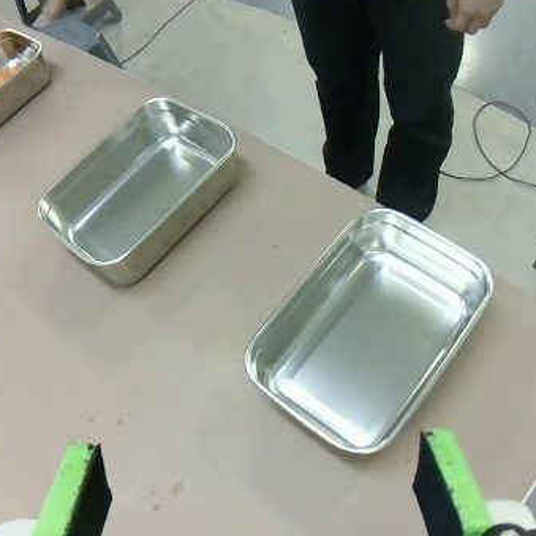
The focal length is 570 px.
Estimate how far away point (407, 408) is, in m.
0.407
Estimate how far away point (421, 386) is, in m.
0.407
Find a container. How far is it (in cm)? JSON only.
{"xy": [351, 353], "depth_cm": 46.8}
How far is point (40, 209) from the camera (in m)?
0.533
